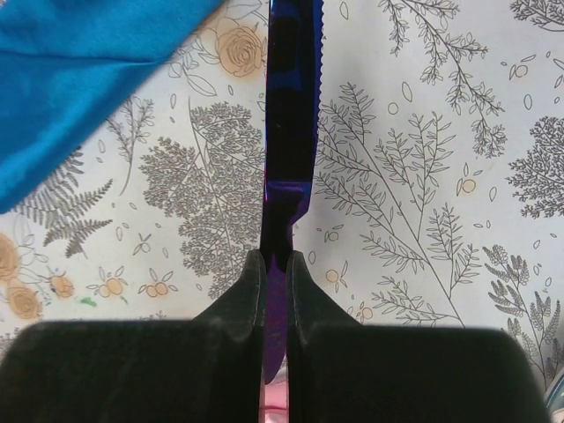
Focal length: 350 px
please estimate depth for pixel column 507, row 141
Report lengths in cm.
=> Depth: 19 centimetres.
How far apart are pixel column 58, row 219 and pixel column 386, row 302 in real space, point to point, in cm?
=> Straight line: 23 centimetres.
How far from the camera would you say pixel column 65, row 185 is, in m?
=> 0.24 metres from the camera.
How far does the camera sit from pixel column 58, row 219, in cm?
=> 24 centimetres, roughly.
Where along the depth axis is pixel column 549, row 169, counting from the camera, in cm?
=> The camera is 19 centimetres from pixel column 549, row 169.
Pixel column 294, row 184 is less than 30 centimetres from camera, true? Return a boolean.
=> true
